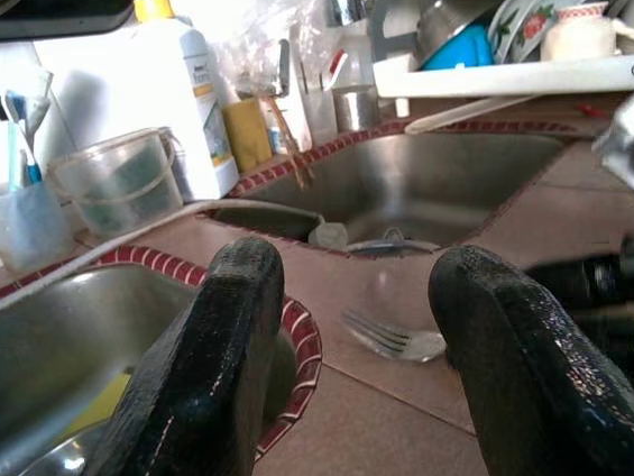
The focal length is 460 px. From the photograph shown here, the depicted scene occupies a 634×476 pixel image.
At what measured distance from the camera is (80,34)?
0.489m

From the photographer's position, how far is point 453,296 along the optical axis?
96mm

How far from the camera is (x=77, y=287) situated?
0.438 metres

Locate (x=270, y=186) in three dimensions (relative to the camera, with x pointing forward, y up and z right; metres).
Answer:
(0.606, 0.069, -0.061)

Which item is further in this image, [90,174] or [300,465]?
[90,174]

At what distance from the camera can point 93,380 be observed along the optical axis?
18.18 inches

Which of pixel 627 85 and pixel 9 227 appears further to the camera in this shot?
pixel 627 85

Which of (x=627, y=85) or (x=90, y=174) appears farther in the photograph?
(x=627, y=85)

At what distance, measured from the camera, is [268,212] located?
59.2 cm

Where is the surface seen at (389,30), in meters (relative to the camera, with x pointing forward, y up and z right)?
(0.812, 0.378, 0.133)

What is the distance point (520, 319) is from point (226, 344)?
44mm

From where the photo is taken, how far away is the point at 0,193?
0.442 meters

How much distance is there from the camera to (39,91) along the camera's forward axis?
40.6 cm

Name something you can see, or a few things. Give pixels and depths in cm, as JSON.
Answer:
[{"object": "fork", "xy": [395, 338], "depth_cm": 25.1}]

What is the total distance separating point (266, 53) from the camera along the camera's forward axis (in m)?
0.576

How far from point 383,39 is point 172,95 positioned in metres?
0.464

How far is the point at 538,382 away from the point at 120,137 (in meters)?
0.519

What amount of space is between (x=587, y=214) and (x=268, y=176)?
1.269 ft
